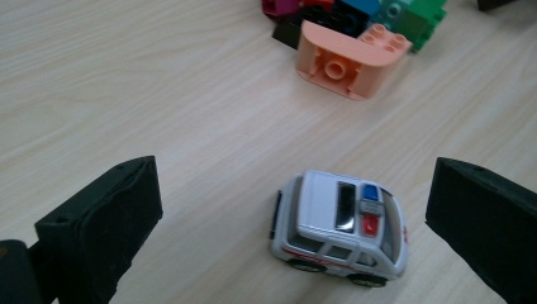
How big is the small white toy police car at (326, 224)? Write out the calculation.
Physical size ≈ 5.7 cm
Edge pixels: (275, 213), (405, 242)
Apparent size = √((405 − 275)² + (242 − 213)²) = 133 px
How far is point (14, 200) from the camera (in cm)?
14.7
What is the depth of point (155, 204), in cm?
8.3
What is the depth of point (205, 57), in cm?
20.7
